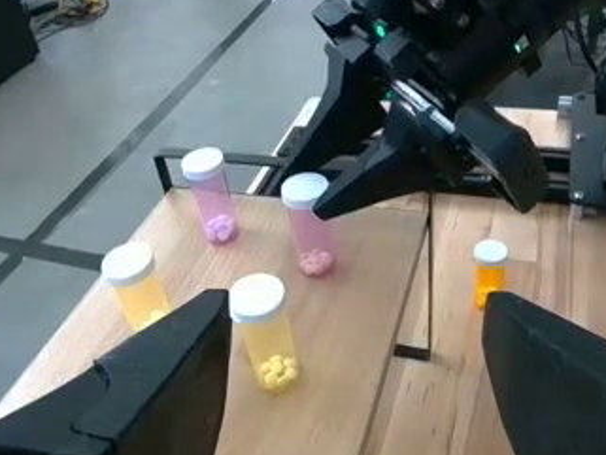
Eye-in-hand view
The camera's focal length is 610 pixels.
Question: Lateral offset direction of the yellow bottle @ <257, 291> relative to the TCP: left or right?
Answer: The side of the gripper that the yellow bottle @ <257, 291> is on is the left.

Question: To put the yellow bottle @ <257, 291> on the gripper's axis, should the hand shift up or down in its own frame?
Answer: In the gripper's frame, the vertical direction toward the yellow bottle @ <257, 291> is down.

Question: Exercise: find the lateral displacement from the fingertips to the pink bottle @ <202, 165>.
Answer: Lining my fingers up with the pink bottle @ <202, 165> takes a sideways move of 79 millimetres left.

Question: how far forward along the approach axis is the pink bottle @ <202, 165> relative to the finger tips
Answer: The axial distance from the jaws to the pink bottle @ <202, 165> is 265 millimetres.

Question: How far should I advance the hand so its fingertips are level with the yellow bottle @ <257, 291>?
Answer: Only counting the approach direction, the yellow bottle @ <257, 291> is forward of the fingertip plane by 154 millimetres.

